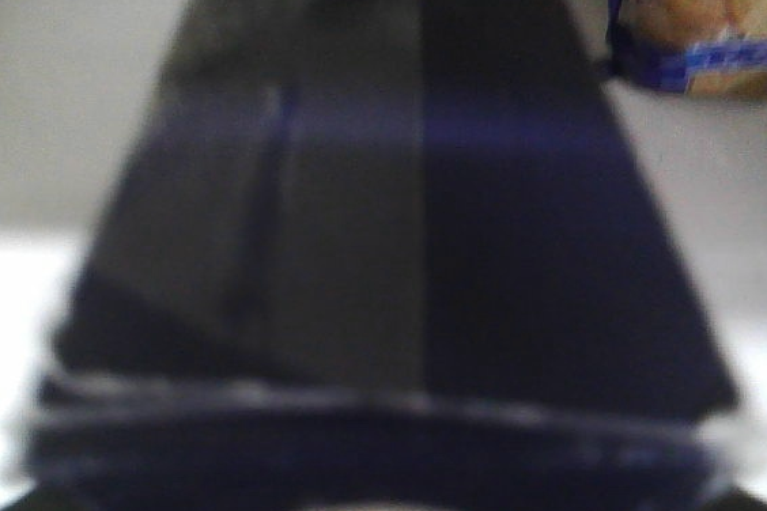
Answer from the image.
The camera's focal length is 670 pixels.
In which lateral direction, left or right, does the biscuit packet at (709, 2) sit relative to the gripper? right
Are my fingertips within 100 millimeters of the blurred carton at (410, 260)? Yes.
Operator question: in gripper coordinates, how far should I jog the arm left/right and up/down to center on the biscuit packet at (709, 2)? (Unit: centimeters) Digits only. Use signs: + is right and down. 11.3, -5.9
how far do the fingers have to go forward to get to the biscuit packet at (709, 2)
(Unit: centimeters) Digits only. 13.1
